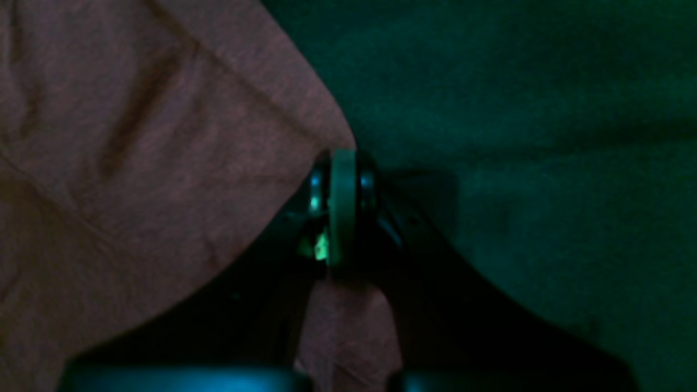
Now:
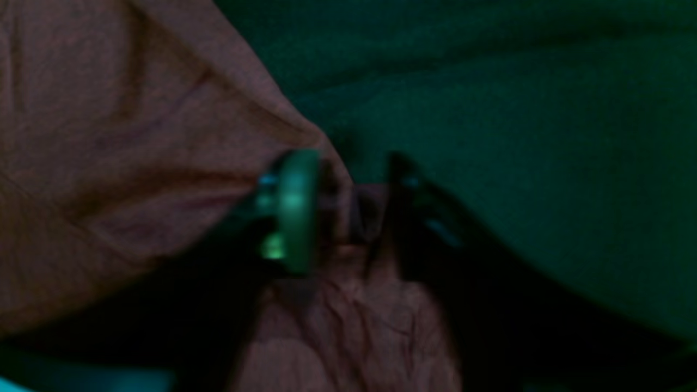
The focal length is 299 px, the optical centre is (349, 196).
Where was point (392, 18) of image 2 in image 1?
[476, 100]
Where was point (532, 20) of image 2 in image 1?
[647, 106]
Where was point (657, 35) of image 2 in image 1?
out of view
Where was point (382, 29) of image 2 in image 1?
[463, 113]
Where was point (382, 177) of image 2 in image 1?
hidden
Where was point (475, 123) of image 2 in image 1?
[566, 224]
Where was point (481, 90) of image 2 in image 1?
[577, 187]
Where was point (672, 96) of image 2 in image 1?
out of view
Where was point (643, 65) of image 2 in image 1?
out of view
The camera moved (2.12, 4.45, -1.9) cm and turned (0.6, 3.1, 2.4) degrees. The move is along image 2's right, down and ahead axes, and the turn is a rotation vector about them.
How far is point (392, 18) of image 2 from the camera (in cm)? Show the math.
In image 1: (476, 100)
Lens distortion: small
Corrected for the turn = (476, 100) rotated by (-0.6, -3.1, -2.4) degrees = (453, 101)
Parallax in y = 101 - 18 = 83 px
Pixels from centre = 101 - 196 = -95 px
Depth = (focal length · move down - pixels from centre · move ahead) / parallax = (299 · 4.45 - (-95) · (-1.9)) / 83 = (1330.55 - 180.5) / 83 = 1150.05 / 83 = 13.9 cm
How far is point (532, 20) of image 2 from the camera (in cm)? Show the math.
In image 1: (647, 106)
Lens distortion: small
Corrected for the turn = (647, 106) rotated by (-0.6, -3.1, -2.4) degrees = (612, 102)
Parallax in y = 102 - 20 = 82 px
Pixels from centre = 102 - 196 = -94 px
Depth = (focal length · move down - pixels from centre · move ahead) / parallax = (299 · 4.45 - (-94) · (-1.9)) / 82 = (1330.55 - 178.6) / 82 = 1151.95 / 82 = 14.0 cm
